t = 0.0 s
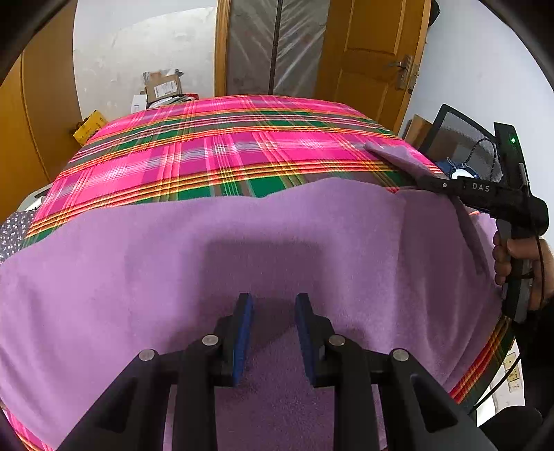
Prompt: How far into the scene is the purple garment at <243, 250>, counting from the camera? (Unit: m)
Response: 0.129 m

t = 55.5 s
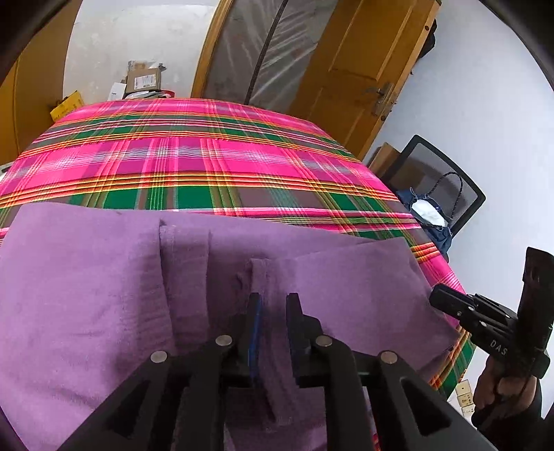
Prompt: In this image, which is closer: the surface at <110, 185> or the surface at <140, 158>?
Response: the surface at <110, 185>

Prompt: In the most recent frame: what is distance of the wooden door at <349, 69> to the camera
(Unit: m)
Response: 0.827 m

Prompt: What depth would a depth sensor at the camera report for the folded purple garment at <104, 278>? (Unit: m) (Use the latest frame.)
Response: 0.087 m

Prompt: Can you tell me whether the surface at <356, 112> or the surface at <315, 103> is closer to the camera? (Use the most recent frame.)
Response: the surface at <356, 112>

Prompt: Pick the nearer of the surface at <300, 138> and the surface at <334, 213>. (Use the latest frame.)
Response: the surface at <334, 213>

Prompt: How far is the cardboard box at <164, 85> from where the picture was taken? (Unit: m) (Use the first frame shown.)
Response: 0.815 m

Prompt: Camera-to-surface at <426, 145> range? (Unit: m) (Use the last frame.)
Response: 0.644 m

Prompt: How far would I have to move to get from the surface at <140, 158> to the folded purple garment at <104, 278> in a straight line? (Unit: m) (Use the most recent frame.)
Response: 0.185 m

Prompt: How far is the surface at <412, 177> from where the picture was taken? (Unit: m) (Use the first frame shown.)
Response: 0.261 m

